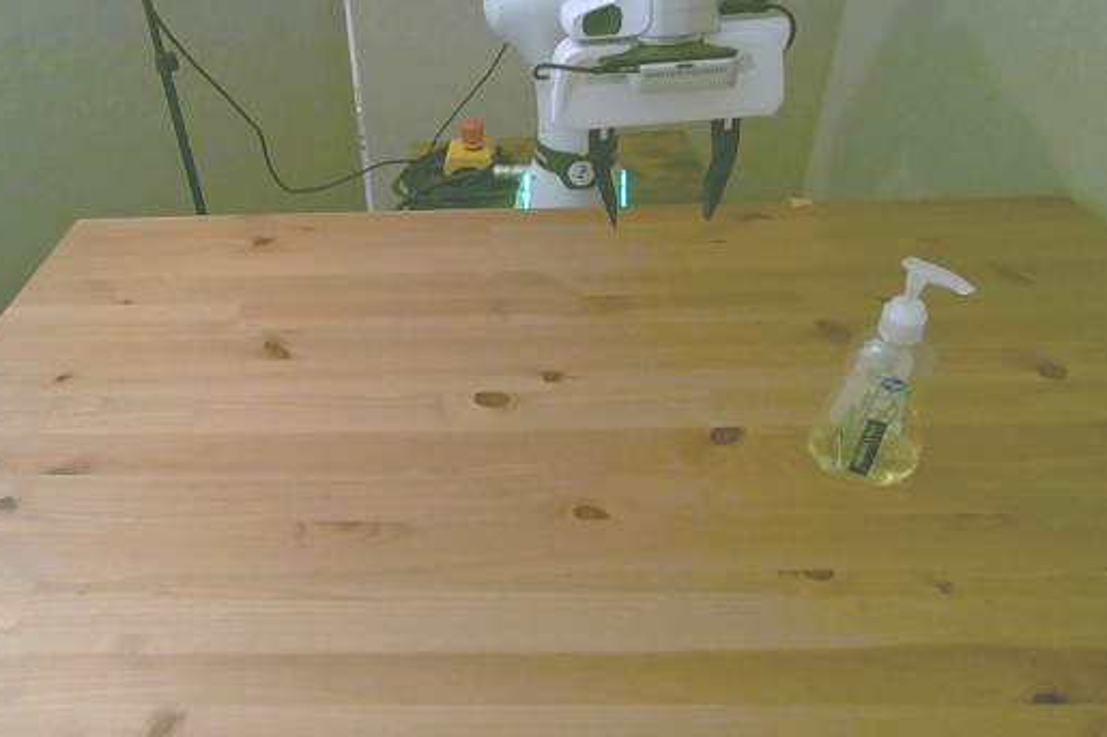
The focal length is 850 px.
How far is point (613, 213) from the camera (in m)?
0.774
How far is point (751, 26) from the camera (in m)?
0.696
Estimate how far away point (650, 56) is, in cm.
69.5
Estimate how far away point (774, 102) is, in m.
0.719
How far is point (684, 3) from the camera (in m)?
0.658
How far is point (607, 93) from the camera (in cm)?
71.6
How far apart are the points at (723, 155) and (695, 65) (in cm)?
8.8
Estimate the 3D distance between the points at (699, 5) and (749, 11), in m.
0.064
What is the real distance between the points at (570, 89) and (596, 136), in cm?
5.2
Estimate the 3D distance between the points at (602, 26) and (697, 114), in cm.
11.8
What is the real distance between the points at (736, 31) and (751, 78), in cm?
4.2
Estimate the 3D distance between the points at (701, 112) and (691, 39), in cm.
6.7
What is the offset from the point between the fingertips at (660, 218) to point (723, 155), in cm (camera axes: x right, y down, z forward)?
4.5, -5.2, -3.9
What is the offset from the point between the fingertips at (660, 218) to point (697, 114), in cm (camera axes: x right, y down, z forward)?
1.6, -8.4, -6.3
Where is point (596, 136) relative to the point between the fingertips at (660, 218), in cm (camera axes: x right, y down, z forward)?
-6.8, -6.8, -4.7
